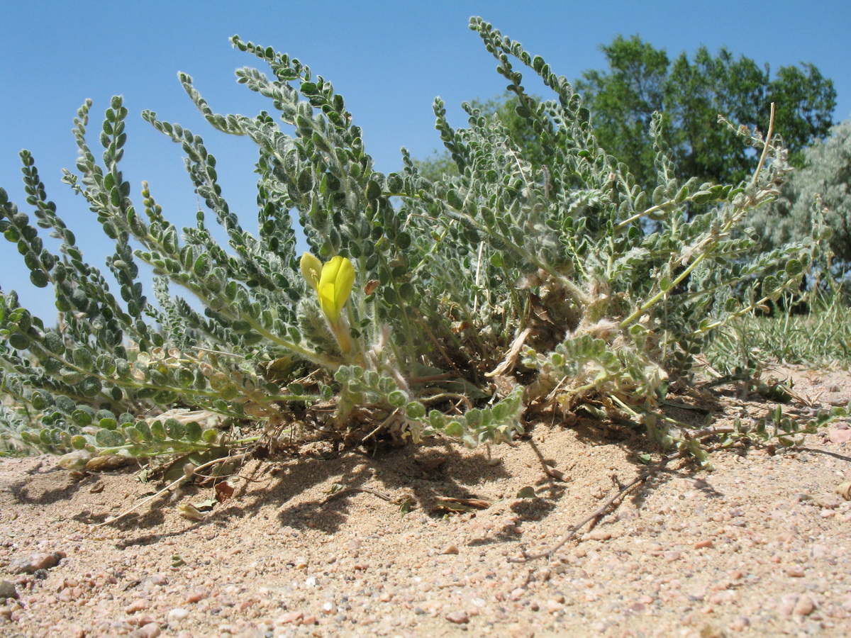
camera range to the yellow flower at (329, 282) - 266 mm
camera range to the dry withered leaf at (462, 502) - 288 mm
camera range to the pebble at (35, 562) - 259 mm
